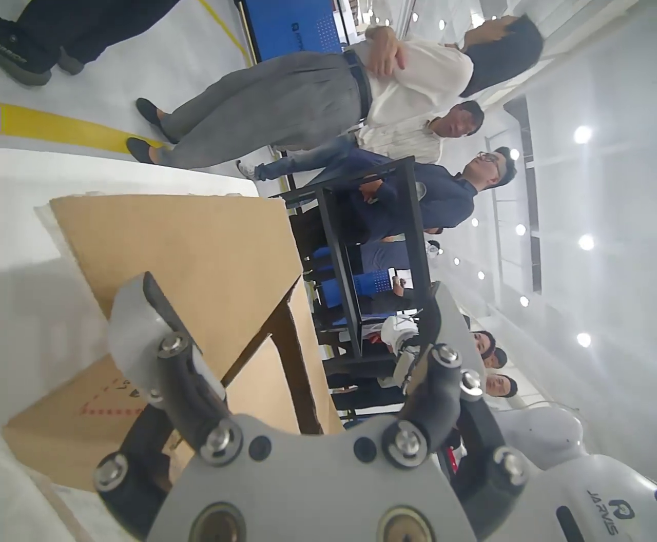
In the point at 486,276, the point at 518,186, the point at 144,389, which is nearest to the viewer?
the point at 144,389

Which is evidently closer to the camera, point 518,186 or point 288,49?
point 288,49

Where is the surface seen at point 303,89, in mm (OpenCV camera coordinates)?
(-38, -617, 797)

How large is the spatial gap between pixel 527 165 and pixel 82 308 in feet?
21.474

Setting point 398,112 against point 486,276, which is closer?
point 398,112

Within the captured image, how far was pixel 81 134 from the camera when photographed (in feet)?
2.604

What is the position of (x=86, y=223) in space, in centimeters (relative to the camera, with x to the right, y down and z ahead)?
(-9.3, -2.1, 9.5)

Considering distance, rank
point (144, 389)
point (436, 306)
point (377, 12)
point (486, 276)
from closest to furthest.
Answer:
1. point (144, 389)
2. point (436, 306)
3. point (377, 12)
4. point (486, 276)

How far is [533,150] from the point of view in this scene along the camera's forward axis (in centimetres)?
443.4

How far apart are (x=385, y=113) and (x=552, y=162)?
5307 mm

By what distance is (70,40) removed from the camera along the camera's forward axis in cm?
68.8

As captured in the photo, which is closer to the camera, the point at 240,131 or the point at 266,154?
the point at 240,131

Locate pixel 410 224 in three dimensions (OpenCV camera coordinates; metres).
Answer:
(0.380, -0.200, 0.966)

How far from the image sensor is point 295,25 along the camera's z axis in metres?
2.384

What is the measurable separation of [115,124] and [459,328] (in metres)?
1.344

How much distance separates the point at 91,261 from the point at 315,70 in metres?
0.972

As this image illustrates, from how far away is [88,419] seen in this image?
14.2 centimetres

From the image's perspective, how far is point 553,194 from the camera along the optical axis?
418.8 cm

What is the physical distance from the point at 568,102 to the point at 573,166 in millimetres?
1015

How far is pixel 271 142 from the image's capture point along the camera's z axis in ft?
3.066

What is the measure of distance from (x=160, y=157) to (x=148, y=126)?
0.747 feet

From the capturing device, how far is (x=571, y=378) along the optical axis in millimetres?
4176

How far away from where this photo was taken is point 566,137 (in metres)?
3.721
